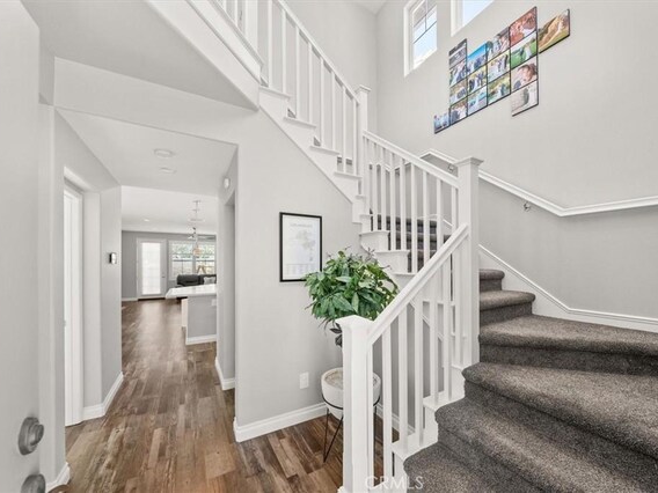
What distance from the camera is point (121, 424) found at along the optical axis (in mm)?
2337

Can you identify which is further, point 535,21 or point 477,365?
point 535,21

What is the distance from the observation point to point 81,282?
2387 mm

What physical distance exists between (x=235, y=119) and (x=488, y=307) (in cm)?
224

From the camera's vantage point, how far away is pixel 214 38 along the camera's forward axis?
1.60 meters

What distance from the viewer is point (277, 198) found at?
226cm

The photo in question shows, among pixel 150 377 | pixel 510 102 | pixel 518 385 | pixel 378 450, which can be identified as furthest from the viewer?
pixel 150 377

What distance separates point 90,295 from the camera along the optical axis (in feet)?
8.10

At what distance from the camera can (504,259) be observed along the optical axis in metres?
2.49

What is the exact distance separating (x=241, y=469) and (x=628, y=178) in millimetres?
3091

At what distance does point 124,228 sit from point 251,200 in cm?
940

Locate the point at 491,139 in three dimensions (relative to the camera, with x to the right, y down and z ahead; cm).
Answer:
(151, -100, 260)

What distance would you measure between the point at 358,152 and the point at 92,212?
2480mm

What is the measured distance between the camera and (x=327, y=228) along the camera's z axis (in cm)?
249

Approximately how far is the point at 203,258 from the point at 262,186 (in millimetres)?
10467

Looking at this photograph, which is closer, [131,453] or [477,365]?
[477,365]

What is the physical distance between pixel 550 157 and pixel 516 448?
2.06 meters

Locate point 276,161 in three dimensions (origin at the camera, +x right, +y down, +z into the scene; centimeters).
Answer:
(-42, -68, 227)

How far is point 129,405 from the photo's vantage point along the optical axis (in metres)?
2.63

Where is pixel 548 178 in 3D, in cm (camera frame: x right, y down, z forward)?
(173, -53, 219)

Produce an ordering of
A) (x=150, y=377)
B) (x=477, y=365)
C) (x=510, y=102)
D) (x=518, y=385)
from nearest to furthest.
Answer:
(x=518, y=385)
(x=477, y=365)
(x=510, y=102)
(x=150, y=377)

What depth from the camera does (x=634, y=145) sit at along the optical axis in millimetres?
1755

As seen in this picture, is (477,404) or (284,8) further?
(284,8)
